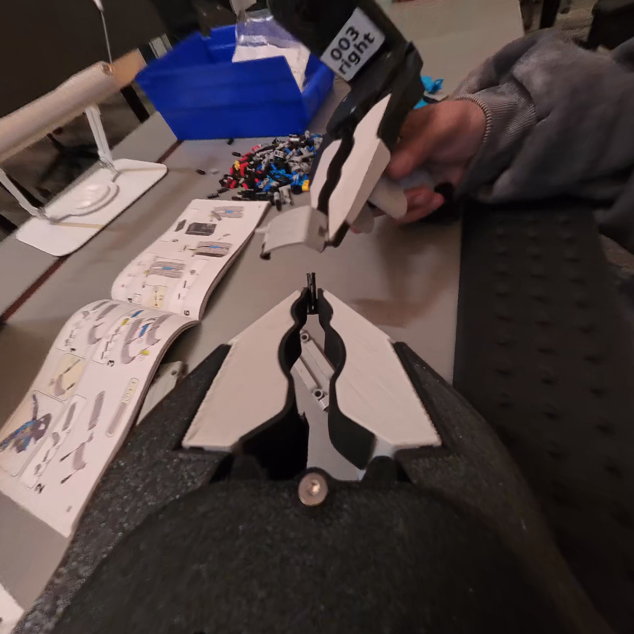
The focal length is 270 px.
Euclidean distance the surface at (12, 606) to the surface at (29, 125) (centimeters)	43
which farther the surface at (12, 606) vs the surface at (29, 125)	surface at (29, 125)
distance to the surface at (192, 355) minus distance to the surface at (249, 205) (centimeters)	-10
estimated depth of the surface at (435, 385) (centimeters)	8
